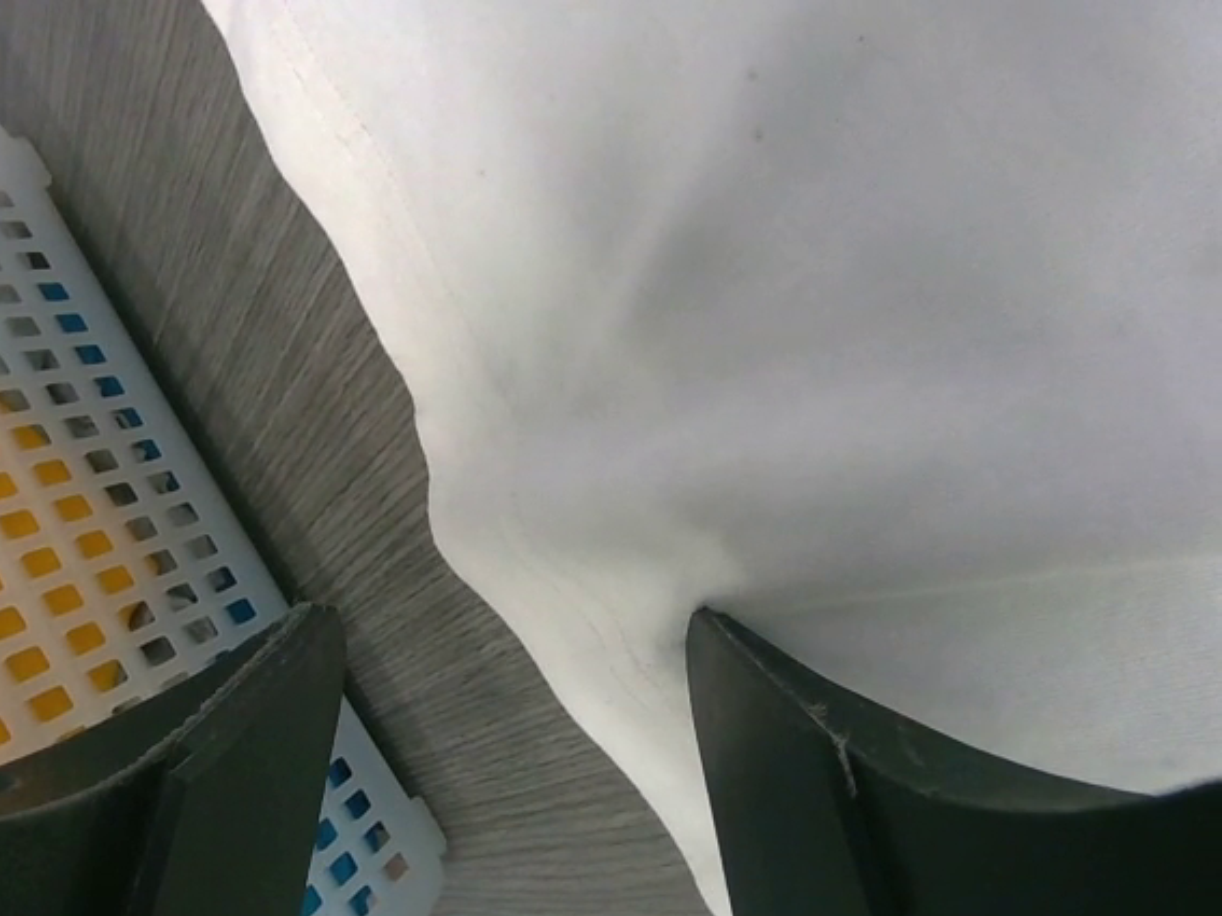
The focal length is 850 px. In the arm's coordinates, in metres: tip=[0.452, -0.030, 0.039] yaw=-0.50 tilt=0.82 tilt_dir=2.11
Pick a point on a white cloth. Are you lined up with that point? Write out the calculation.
White cloth: pixel (794, 313)
Spot straight below the gripper: (595, 574)
Offset right in the picture ~ 0.032 m
Offset up in the picture ~ 0.056 m
Picture right, in the arm's axes = (cos(yaw), sin(yaw)) = (cos(-0.50), sin(-0.50)) = (0.878, -0.479)
Picture up, in the arm's axes = (-sin(yaw), cos(yaw)) = (0.479, 0.878)
Move = offset right * picture right + offset up * picture up = 0.032 * (0.878, -0.479) + 0.056 * (0.479, 0.878) = (0.055, 0.034) m
New position = tip + move = (0.452, -0.030) + (0.055, 0.034) = (0.507, 0.004) m
Distance to move = sqrt(0.055**2 + 0.034**2) = 0.065 m
Lined up (within 0.02 m)? 0.065 >= 0.02, so no
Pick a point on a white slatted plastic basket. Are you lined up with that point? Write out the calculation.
White slatted plastic basket: pixel (50, 561)
Spot straight below the gripper: (595, 574)
Offset right in the picture ~ -0.117 m
Offset up in the picture ~ -0.019 m
Picture right, in the arm's axes = (cos(yaw), sin(yaw)) = (cos(-0.50), sin(-0.50)) = (0.878, -0.479)
Picture up, in the arm's axes = (-sin(yaw), cos(yaw)) = (0.479, 0.878)
Move = offset right * picture right + offset up * picture up = -0.117 * (0.878, -0.479) + (-0.019) * (0.479, 0.878) = (-0.112, 0.039) m
New position = tip + move = (0.452, -0.030) + (-0.112, 0.039) = (0.340, 0.009) m
Distance to move = sqrt((-0.112)**2 + 0.039**2) = 0.119 m
Lined up (within 0.02 m)? 0.119 >= 0.02, so no
